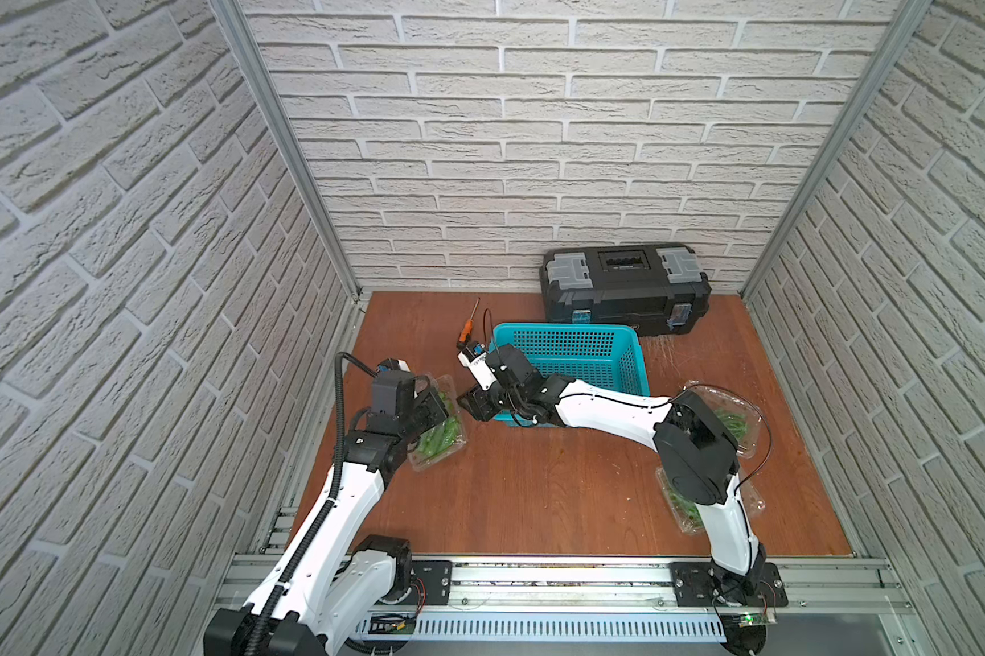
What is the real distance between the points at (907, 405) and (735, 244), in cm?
56.5
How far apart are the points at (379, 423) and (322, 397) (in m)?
0.53
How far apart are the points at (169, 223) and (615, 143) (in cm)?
83.7
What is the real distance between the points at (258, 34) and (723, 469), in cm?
108.4
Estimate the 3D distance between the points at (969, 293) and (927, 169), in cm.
22.8
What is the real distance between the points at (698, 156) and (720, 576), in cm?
85.5
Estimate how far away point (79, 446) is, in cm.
50.3
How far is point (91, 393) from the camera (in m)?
0.51
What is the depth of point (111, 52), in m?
0.53
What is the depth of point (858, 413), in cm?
84.8
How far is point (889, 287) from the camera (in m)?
0.78
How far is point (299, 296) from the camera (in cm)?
98.8
